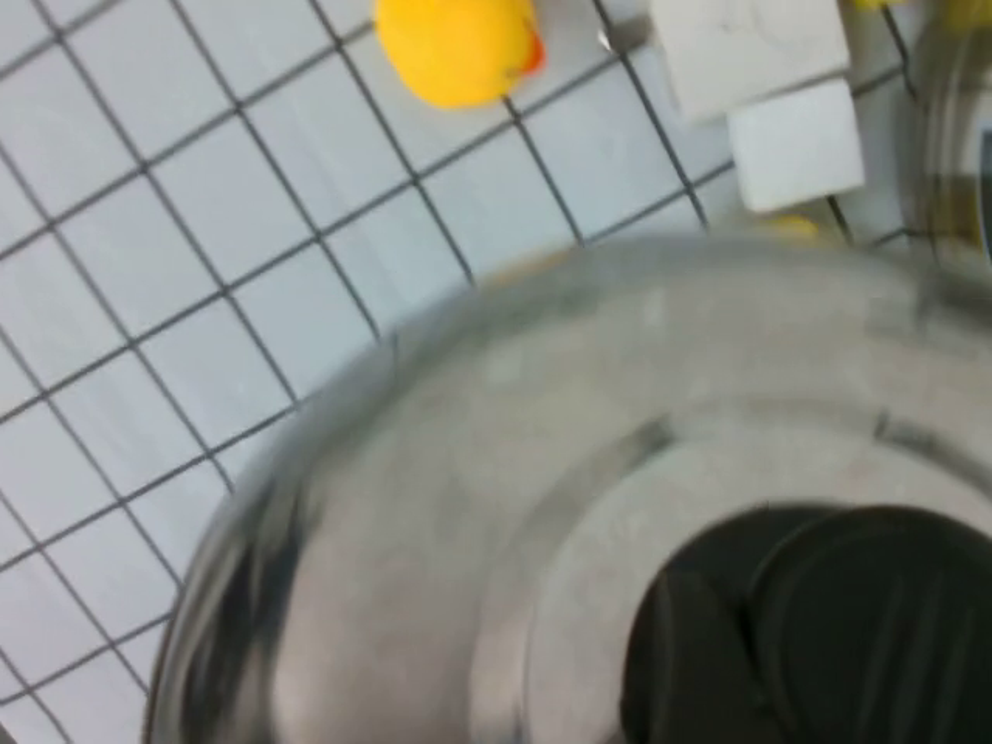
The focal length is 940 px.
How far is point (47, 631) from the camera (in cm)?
38.8
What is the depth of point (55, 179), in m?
0.338
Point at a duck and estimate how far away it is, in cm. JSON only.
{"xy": [453, 47], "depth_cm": 29.9}
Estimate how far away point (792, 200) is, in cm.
29.7
